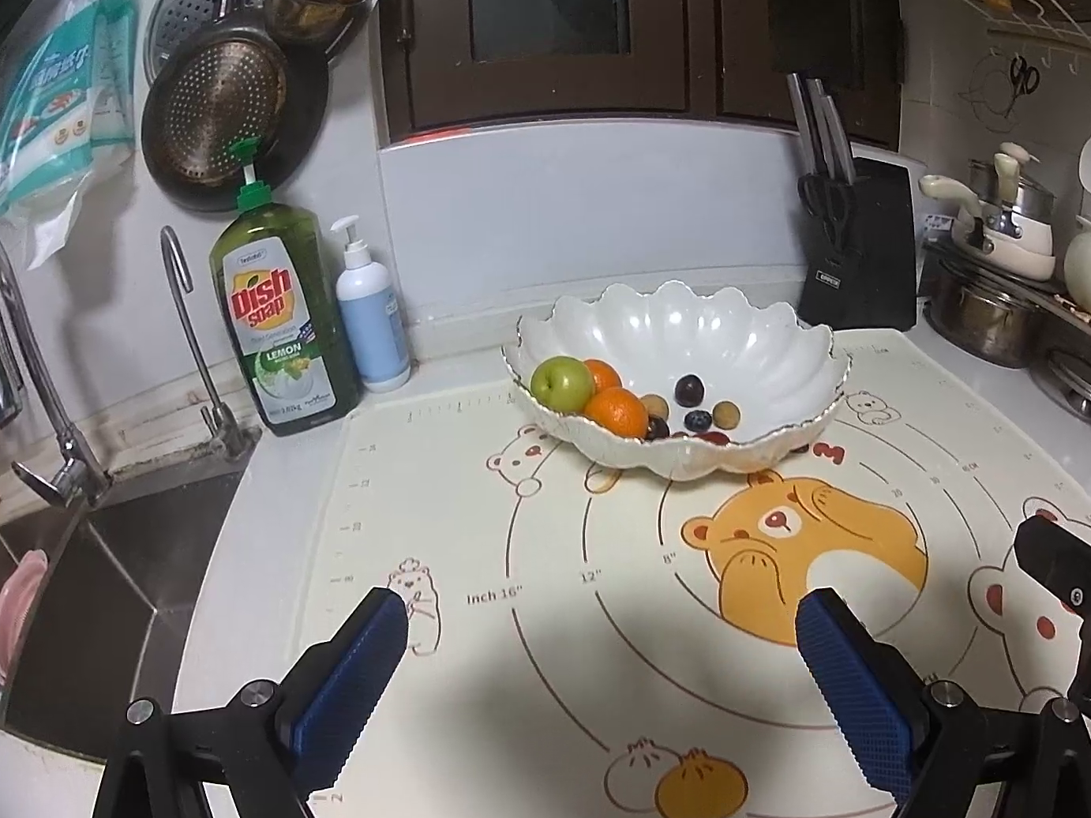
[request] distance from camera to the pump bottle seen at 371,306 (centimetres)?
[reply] 41.8 centimetres
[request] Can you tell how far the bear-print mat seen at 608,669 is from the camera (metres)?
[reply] 0.236 metres
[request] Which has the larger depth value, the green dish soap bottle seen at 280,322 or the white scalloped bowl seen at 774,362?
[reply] the white scalloped bowl
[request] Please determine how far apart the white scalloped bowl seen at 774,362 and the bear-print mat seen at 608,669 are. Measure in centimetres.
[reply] 33.1 centimetres
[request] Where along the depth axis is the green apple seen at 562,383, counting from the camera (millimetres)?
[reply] 341 millimetres
